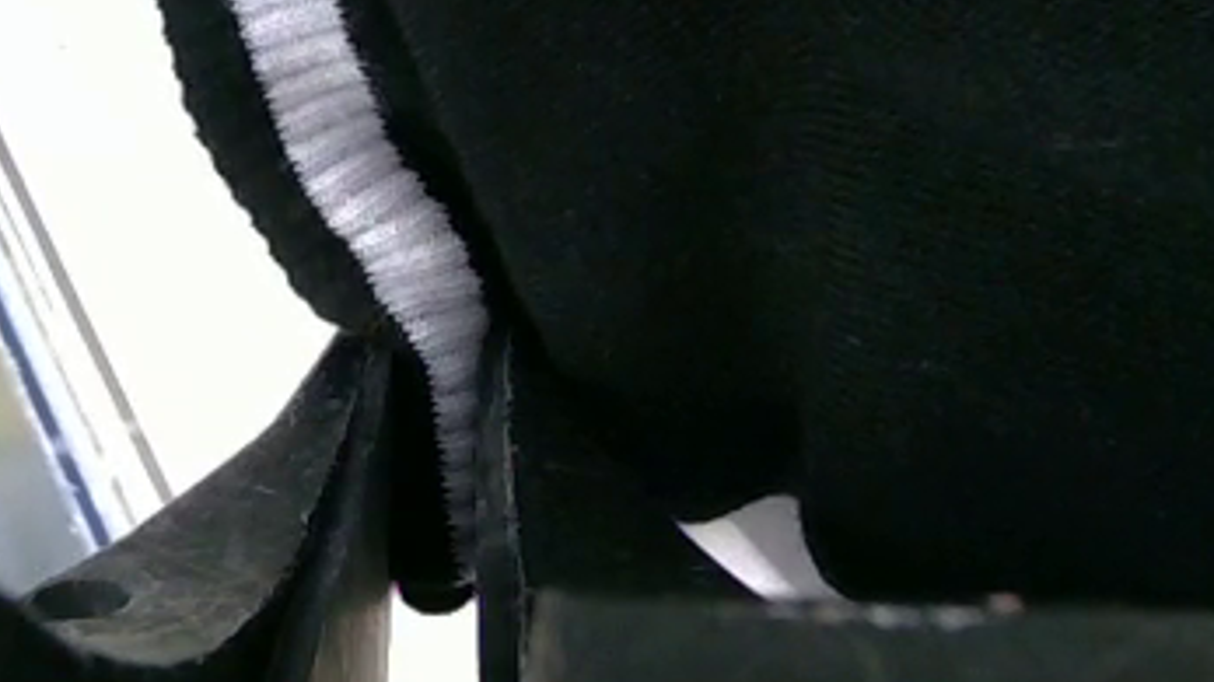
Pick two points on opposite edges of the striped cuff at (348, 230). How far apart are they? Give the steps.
Physical size ≈ 1.6 cm
Edges: (277, 255), (439, 199)
Size in the image = √((439 − 277)² + (255 − 199)²) = 171 px
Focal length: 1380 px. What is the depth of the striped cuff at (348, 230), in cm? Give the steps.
Depth = focal length × physical size / size in the image = 1380 × 1.6 / 171 = 12.9 cm
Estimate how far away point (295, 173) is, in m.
0.127
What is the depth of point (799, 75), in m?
0.095
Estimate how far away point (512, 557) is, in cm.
8.3
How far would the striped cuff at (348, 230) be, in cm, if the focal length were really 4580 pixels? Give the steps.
Depth = focal length × physical size / size in the image = 4580 × 1.6 / 171 = 42.9 cm
